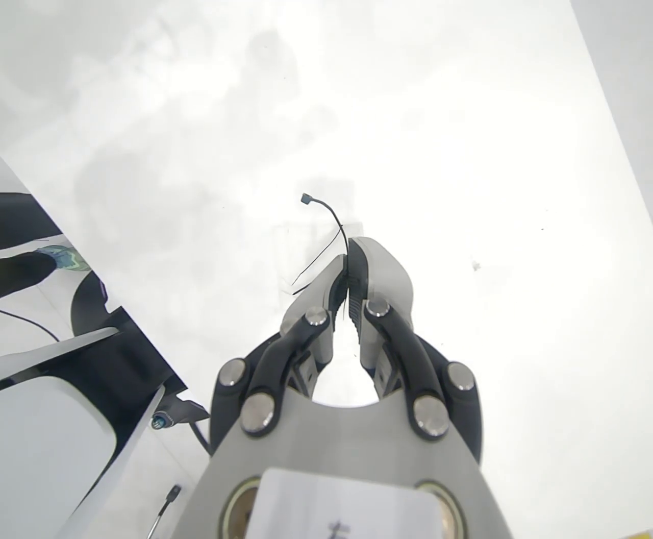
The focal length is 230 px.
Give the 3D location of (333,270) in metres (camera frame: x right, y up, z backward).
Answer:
(-0.006, -0.009, -0.112)

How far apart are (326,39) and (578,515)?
2.316 ft

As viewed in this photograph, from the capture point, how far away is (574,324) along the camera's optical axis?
274 mm

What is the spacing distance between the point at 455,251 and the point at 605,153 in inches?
6.94

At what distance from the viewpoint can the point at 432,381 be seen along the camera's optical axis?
6.4cm

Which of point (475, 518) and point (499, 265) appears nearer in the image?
point (475, 518)

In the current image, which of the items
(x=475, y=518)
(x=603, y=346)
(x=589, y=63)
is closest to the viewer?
(x=475, y=518)

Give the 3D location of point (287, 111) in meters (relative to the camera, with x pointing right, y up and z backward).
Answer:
(-0.062, 0.151, -0.243)

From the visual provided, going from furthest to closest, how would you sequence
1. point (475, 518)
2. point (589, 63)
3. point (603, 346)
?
point (603, 346), point (589, 63), point (475, 518)

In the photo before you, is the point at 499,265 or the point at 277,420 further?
the point at 499,265

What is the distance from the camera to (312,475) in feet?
0.152

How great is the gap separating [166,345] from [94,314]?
0.508 meters

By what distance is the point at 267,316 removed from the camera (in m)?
0.291

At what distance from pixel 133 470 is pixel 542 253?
7.036 ft

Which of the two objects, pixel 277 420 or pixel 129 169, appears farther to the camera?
pixel 129 169

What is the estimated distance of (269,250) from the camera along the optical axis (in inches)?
10.78

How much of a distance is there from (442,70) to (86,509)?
660mm

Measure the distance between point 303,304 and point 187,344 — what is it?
0.993 ft

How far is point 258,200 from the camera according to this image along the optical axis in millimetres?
263

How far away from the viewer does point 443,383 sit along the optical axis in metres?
0.068

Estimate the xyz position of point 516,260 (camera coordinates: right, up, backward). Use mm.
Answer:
(198, -10, -263)

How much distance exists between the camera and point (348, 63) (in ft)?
0.758

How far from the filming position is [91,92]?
0.246 meters
